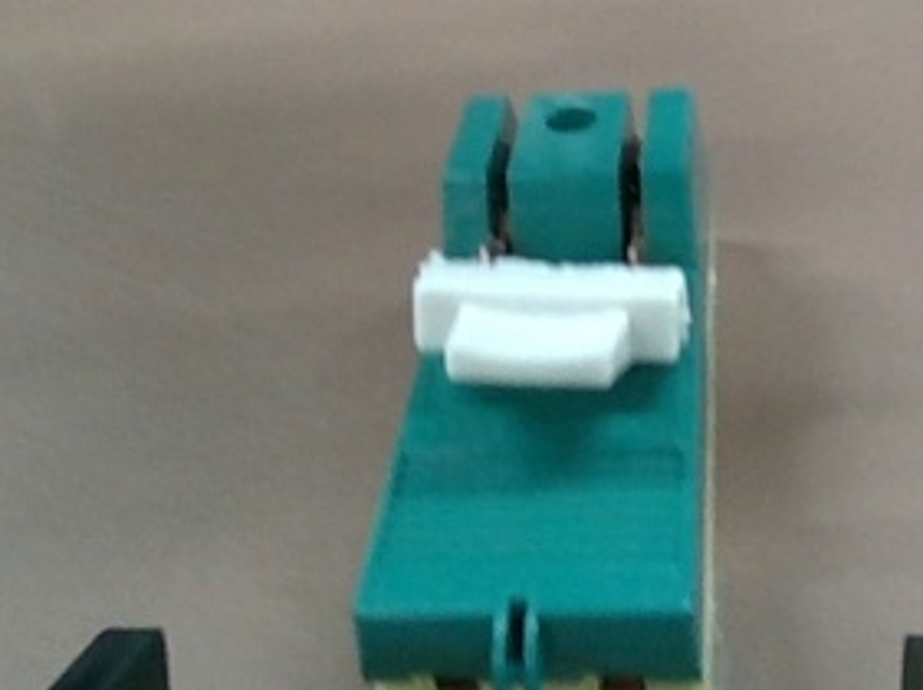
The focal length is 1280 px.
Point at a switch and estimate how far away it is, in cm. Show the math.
Location: (543, 412)
Edge pixels: (402, 422), (711, 422)
Size in pixels = 711 - 402 = 309 px
Physical size ≈ 4.4 cm
Distance = focal length × physical size / size in pixels = 1280 × 4.4 / 309 = 18.2 cm
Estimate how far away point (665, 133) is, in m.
0.213
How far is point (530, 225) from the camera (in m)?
0.205
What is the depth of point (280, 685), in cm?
18.3
